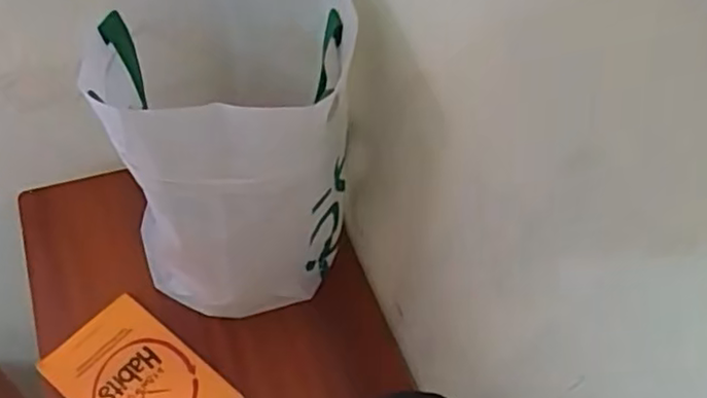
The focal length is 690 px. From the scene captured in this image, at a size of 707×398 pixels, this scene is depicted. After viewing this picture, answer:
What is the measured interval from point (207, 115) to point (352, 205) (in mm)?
271

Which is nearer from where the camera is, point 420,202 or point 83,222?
point 420,202

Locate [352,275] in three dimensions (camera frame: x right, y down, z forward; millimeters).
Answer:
(-5, 95, 852)

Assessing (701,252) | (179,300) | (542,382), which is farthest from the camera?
(179,300)

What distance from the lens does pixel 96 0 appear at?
66.1cm

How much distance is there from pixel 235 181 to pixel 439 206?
0.21m

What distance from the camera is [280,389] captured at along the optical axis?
0.77 metres

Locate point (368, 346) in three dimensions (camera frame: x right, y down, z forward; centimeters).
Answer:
(1.5, 17.5, 81.2)

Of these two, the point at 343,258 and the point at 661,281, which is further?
the point at 343,258

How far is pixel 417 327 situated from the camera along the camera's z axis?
75.7 centimetres

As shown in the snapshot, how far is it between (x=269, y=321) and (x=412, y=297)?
17.7 centimetres

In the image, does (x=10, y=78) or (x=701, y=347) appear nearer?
(x=701, y=347)

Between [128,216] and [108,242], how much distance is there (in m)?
0.04

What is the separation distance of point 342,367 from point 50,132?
1.461 feet

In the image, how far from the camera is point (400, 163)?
28.33 inches

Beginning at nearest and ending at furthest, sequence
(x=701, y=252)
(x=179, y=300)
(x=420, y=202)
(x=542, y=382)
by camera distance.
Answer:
(x=701, y=252)
(x=542, y=382)
(x=420, y=202)
(x=179, y=300)

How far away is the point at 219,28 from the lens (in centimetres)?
72.1

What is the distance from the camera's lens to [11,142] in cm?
78.2

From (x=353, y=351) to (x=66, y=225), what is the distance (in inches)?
15.32

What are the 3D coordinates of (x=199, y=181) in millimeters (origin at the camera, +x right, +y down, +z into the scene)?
(-140, -15, 605)

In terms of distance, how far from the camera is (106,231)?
0.82 metres

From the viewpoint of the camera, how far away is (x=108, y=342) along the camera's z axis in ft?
2.46

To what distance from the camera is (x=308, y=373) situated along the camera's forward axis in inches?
31.09
